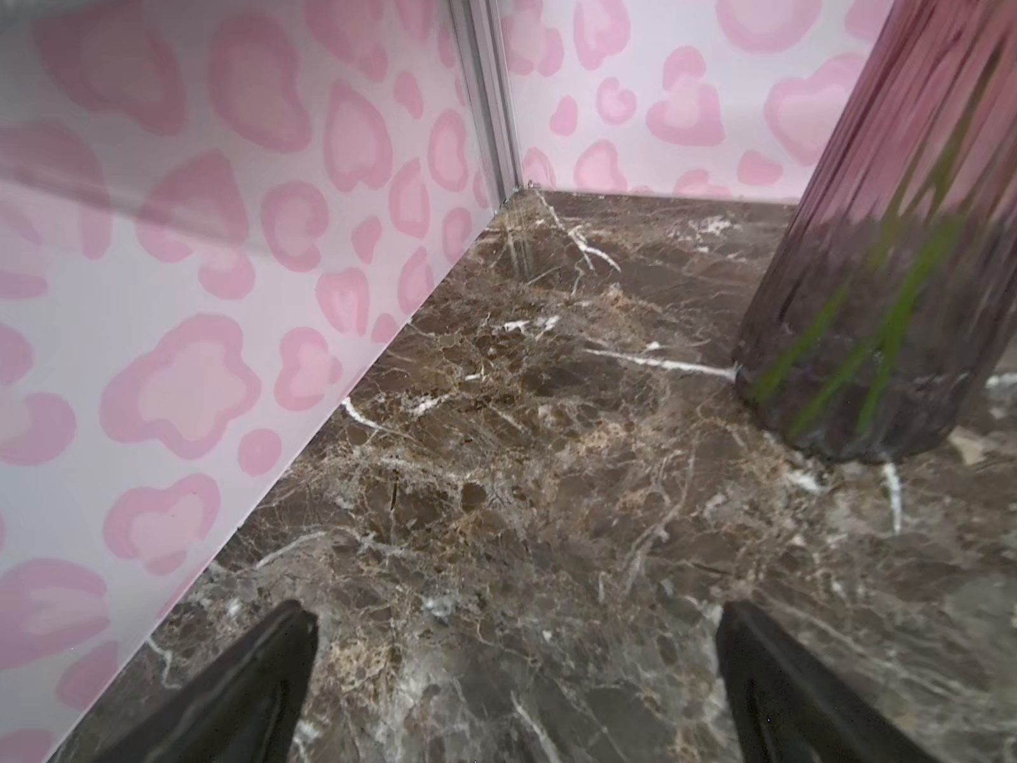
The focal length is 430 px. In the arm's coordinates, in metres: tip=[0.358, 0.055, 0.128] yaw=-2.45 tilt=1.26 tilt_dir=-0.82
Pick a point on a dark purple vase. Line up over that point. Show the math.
Dark purple vase: at (896, 264)
Where the gripper would land: (563, 718)
Offset right in the image ≈ 0.138 m
Offset up in the image ≈ 0.104 m
Image right, in the arm's axes = (cos(yaw), sin(yaw)) = (cos(-2.45), sin(-2.45)) = (-0.770, -0.638)
Image up, in the arm's axes = (-sin(yaw), cos(yaw)) = (0.638, -0.770)
Move = offset right × image right + offset up × image up = 0.138 × (-0.770, -0.638) + 0.104 × (0.638, -0.770) = (-0.040, -0.168) m
Goal = tip + move = (0.358, 0.055) + (-0.040, -0.168) = (0.318, -0.113) m
Length of the move = √((-0.040)² + (-0.168)²) = 0.173 m
Lined up before the move (within 0.02 m)? 0.173 ≥ 0.02, so no
